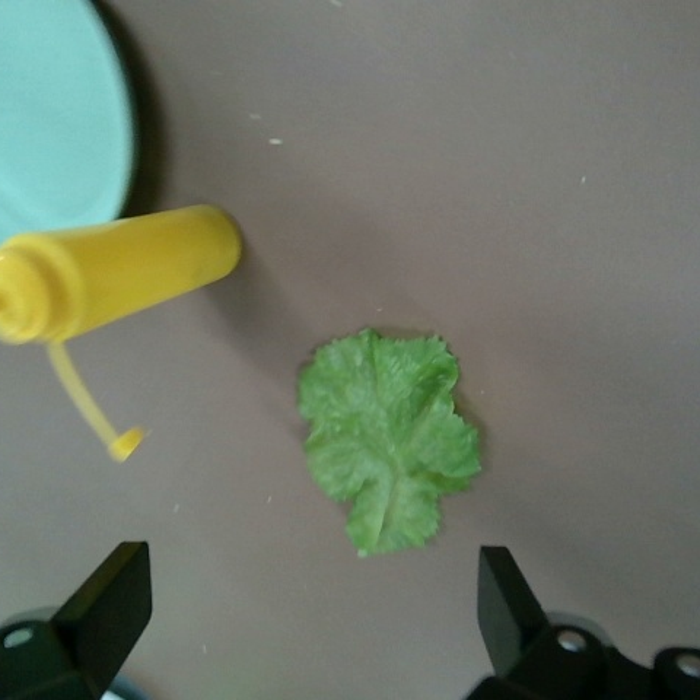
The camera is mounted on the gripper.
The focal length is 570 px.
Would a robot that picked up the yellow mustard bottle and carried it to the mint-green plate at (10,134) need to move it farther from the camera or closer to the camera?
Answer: Farther.
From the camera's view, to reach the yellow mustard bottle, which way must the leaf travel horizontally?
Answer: Left.
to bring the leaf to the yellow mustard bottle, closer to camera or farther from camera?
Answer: Closer.
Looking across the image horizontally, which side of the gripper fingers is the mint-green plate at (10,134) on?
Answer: Left.
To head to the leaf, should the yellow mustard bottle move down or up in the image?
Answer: Down.
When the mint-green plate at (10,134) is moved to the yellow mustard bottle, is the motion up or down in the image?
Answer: Down.
